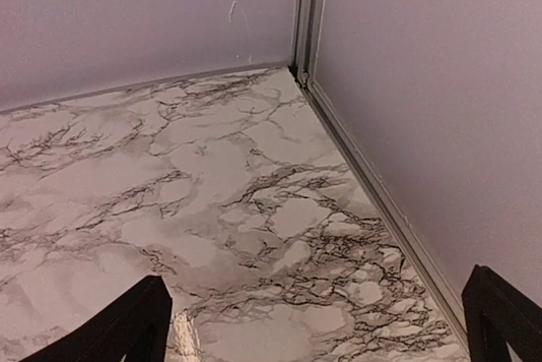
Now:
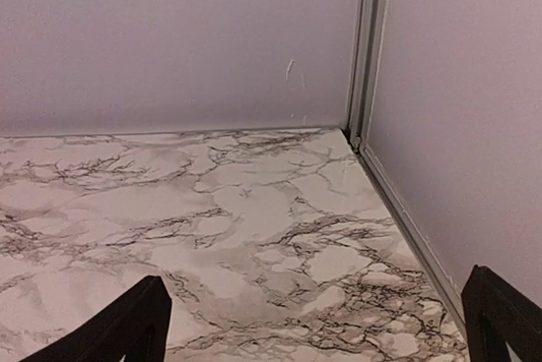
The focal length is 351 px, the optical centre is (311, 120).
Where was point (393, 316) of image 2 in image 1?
[356, 266]
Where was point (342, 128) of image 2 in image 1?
[289, 65]
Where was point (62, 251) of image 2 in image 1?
[35, 244]
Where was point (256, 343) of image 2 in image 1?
[236, 307]
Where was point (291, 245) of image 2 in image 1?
[253, 202]
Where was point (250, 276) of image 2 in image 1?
[218, 240]
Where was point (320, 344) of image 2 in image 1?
[294, 300]
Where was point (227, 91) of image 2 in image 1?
[170, 39]
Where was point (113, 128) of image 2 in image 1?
[56, 93]
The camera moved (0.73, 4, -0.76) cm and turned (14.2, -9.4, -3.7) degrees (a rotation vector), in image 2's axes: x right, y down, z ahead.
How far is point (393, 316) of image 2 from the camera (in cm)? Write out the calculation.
Match in image 1: (356, 266)
Lens distortion: too large to triangulate
Depth ≈ 24.4 cm
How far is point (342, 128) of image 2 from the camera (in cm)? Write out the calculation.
Match in image 1: (289, 65)
Lens distortion: small
Corrected for the turn = (289, 65) rotated by (-14.2, 9.4, 3.7) degrees = (348, 153)
Disparity in y = 153 − 128 = 25 px
Pixels from centre = 153 − 120 = 33 px
Depth = (focal length × move down − pixels from centre × move ahead) / disparity = (351 × 4 − 33 × (-0.76)) / 25 = (1404 − (-25.08)) / 25 = 1429.08 / 25 = 57.2 cm
